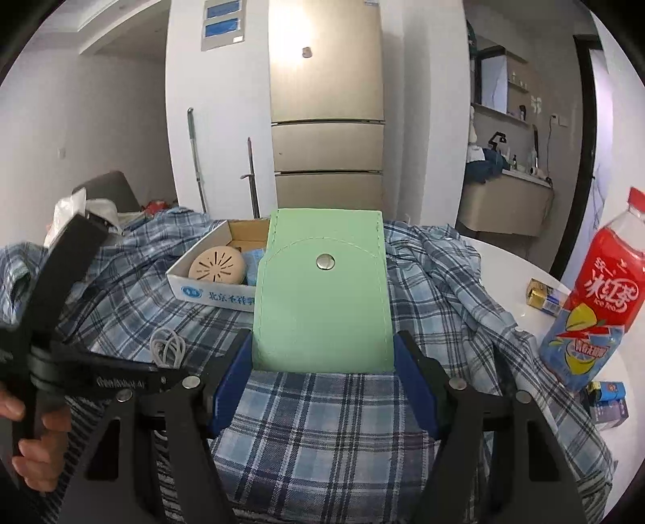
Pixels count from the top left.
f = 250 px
How far would I have to move to get from the light green snap pouch near (323,298) to the point at (412,85) in a straight line? Answer in a sentence.
They're about 1608 millimetres apart.

Distance of the light green snap pouch near (323,298) from camera < 300 millimetres?
Yes

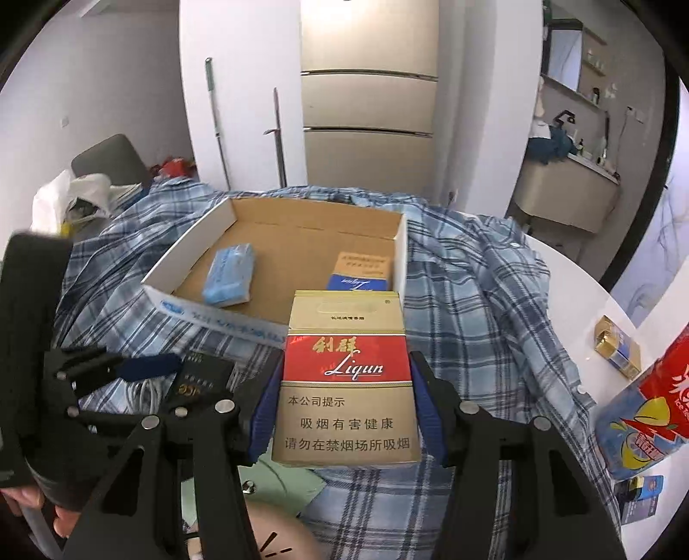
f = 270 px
How far would I have to move to get from the cardboard tray near (189,253) to the red-and-gold Liqun pack near (346,378) in a straight line? Answer in a sentence.
They're about 260 millimetres apart.

Distance of the cardboard tray near (189,253) from camera < 500 millimetres?
Yes

